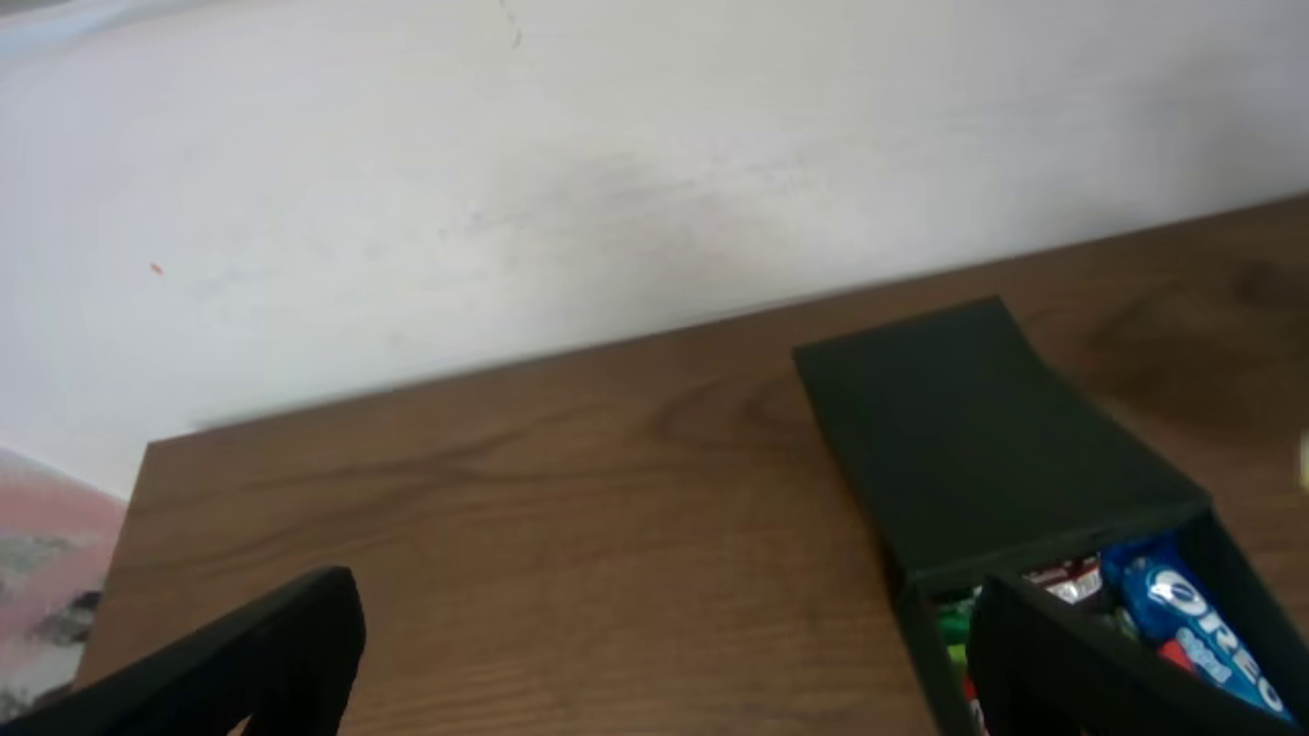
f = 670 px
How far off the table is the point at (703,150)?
16.8 cm

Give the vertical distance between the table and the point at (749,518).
0.0 cm

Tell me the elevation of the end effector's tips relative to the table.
43.0 cm

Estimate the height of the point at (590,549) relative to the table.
0.0 cm

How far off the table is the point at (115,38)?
34.4 cm

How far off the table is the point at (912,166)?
11.2 cm

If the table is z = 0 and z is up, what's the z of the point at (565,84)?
24.8 cm

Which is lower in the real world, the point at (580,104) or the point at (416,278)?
the point at (416,278)

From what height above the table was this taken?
52.7 cm

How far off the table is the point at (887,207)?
7.2 cm

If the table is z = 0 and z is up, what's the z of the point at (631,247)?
8.5 cm

